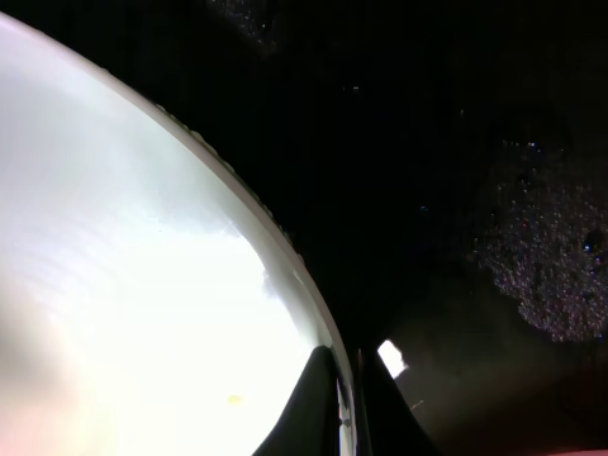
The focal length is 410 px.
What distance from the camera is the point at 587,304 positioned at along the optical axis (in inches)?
3.35

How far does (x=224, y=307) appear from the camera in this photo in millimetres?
97

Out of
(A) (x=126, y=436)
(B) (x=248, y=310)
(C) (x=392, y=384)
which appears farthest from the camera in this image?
(A) (x=126, y=436)

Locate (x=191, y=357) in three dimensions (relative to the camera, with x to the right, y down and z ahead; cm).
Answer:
(-2.8, 3.2, 10.4)

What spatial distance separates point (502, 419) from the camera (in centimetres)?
10.0

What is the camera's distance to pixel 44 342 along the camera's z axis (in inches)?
4.37

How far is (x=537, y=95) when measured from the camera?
2.80 inches

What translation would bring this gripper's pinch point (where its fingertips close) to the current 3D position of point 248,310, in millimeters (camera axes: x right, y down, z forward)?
(-19, -15, 1)

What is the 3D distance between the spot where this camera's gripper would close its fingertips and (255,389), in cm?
2.2

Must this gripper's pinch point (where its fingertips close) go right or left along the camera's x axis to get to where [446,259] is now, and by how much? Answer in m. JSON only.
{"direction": "right", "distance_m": 0.024}

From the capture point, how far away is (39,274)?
0.338 feet

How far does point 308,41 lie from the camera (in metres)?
0.075

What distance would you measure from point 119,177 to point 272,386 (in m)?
0.060

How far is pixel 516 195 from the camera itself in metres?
0.079

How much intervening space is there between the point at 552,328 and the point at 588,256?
0.062 ft

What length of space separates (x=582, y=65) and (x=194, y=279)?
0.088m

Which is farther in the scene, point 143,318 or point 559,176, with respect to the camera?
point 143,318

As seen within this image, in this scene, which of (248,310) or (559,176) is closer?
(559,176)

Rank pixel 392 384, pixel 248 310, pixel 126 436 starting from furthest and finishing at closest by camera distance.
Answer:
pixel 126 436 > pixel 248 310 > pixel 392 384

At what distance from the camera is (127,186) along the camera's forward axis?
0.089m

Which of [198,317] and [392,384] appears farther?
[198,317]

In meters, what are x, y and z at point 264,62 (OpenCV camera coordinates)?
(-0.007, -0.031, 0.078)

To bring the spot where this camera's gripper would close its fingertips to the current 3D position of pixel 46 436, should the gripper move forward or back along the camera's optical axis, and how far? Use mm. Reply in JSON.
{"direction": "forward", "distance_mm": 29}

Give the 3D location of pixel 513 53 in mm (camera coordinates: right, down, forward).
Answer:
(37, -31, 69)

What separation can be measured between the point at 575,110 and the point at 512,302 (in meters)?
0.042

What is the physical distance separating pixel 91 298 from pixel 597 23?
0.119 metres
